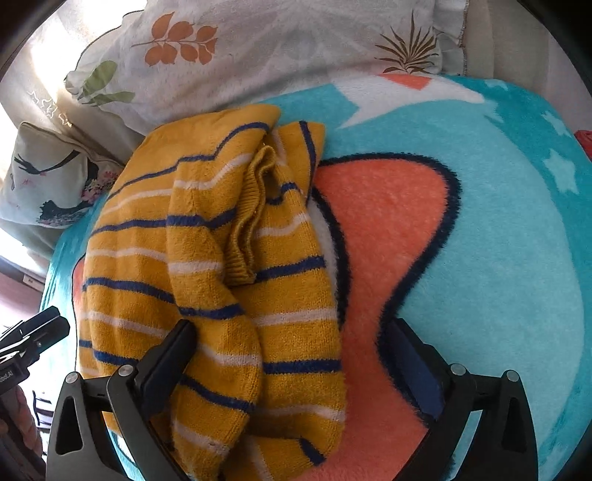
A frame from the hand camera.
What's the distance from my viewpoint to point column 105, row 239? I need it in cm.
Roughly 11.9cm.
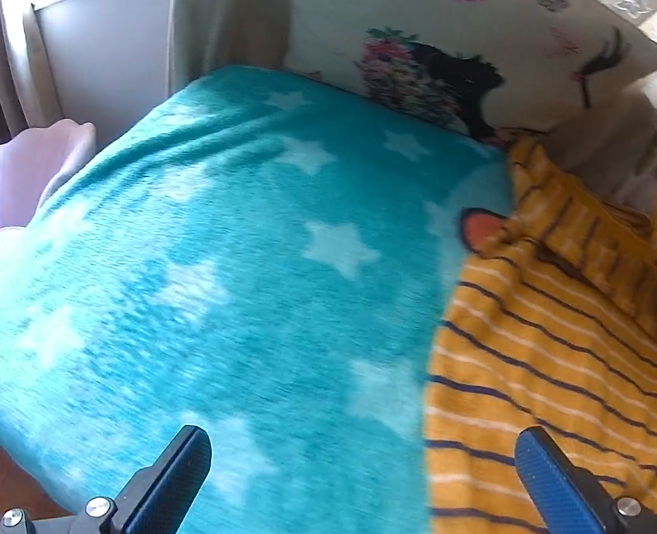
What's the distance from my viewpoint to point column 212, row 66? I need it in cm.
Roughly 43.6cm.
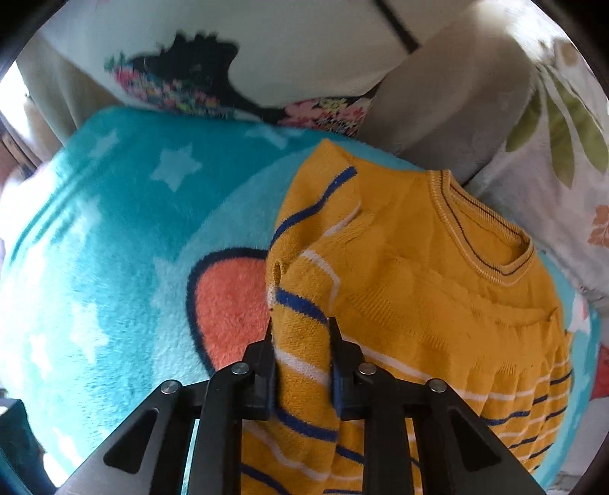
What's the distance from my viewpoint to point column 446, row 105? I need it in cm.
Roughly 16.0cm.
